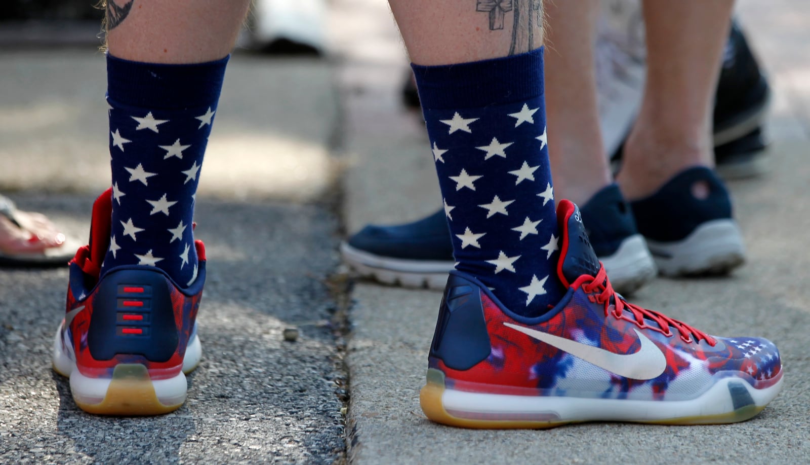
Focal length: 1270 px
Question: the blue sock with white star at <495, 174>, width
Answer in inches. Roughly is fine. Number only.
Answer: 3

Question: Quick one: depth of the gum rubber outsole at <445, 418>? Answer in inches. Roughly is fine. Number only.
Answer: 41

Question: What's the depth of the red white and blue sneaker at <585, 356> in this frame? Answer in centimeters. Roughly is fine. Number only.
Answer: 107

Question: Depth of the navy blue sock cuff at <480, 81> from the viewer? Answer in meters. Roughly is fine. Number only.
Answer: 1.01

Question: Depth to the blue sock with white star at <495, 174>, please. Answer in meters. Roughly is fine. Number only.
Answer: 1.03

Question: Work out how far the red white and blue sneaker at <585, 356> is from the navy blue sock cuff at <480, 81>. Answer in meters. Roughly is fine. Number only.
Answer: 0.25

